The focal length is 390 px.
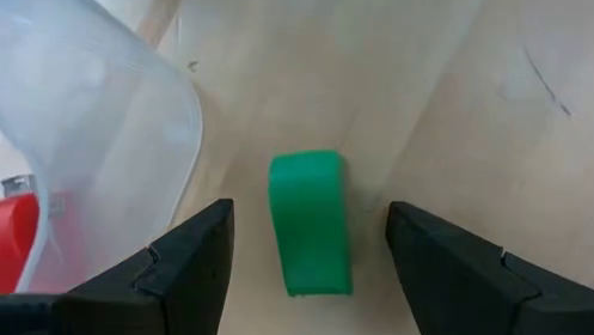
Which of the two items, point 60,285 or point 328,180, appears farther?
point 60,285

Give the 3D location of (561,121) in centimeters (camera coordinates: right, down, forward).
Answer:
(6.4, -1.1, 9.5)

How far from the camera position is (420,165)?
0.101m

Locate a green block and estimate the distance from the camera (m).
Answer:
[310,223], 0.090 m

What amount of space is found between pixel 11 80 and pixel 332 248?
12.0 cm

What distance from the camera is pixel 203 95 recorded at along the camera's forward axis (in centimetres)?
11.3

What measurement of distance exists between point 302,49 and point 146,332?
82 mm

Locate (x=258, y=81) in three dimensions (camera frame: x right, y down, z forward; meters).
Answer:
(-0.011, -0.025, 0.110)

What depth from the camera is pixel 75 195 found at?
117 millimetres

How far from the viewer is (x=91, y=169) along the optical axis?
117mm

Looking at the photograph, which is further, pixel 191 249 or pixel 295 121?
pixel 295 121

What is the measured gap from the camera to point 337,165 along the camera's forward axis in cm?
9.1

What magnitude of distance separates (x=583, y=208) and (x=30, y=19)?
170mm

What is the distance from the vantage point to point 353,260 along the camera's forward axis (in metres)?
0.104

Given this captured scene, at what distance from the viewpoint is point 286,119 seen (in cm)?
10.9

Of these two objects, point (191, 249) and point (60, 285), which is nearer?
point (191, 249)

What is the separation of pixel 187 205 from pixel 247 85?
0.039 m

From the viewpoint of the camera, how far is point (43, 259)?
0.110 metres

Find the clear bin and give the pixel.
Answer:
[75, 119]
